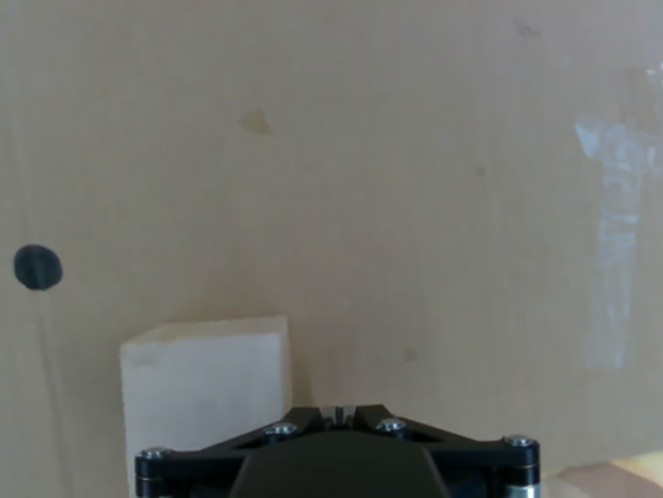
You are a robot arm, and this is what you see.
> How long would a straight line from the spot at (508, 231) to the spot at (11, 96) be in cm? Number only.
24.4
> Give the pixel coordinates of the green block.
Not in the image.
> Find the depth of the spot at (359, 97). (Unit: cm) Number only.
30.1
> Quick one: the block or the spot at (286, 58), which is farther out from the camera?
spot at (286, 58)
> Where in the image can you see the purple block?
Purple block not found.
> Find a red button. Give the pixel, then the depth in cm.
Red button not found.
